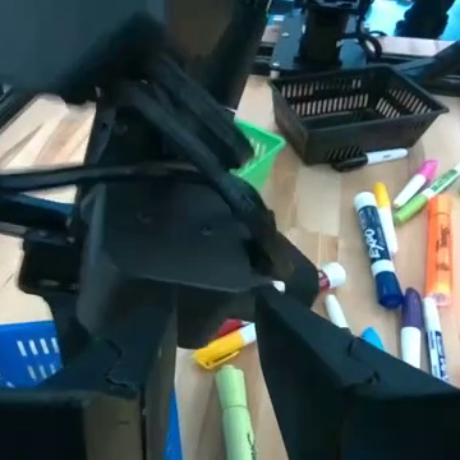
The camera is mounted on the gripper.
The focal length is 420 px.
Operator: To make more packing room between the gripper and the yellow-capped marker at (380, 191), which direction should the yellow-capped marker at (380, 191) be pushed, as seen from the camera, right or left?
Robot: right
Operator: Would you need to subtract from the blue basket at (14, 359)'s x-coordinate to reach the centre's x?
Robot: no
